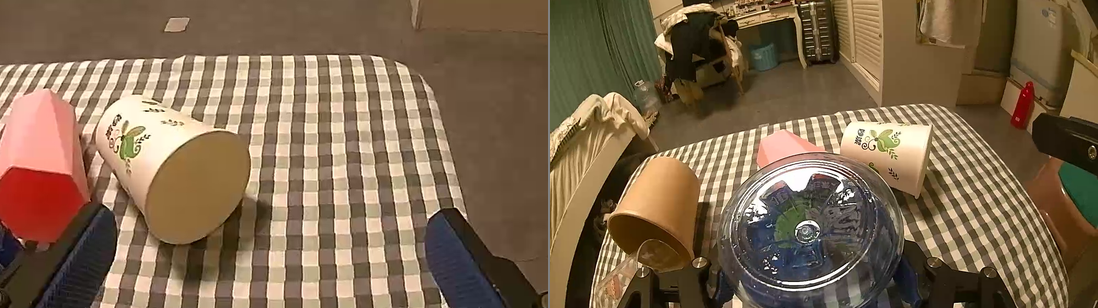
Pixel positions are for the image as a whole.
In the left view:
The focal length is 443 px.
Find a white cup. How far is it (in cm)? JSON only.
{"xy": [173, 174], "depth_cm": 21.4}
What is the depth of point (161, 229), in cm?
22.1
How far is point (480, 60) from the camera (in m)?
1.149
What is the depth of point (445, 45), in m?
1.208
